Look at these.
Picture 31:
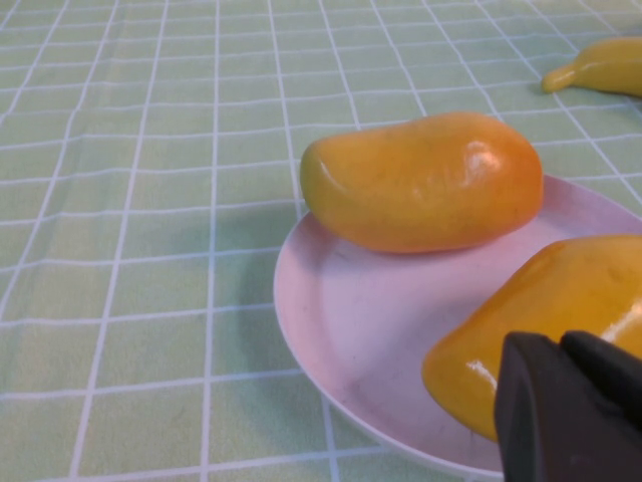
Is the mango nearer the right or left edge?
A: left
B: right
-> B
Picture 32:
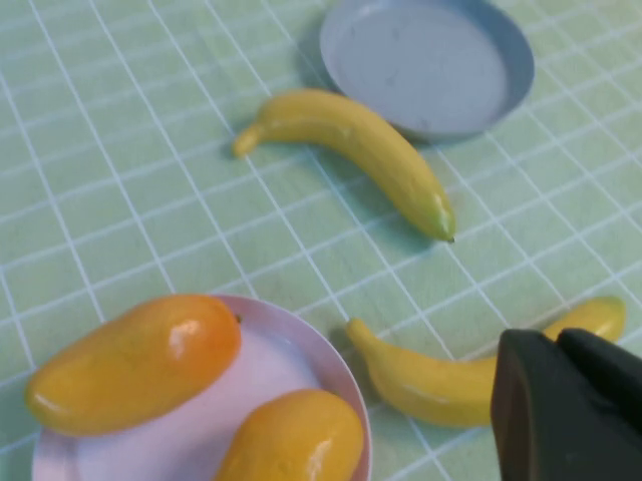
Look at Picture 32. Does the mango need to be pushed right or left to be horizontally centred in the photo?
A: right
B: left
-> A
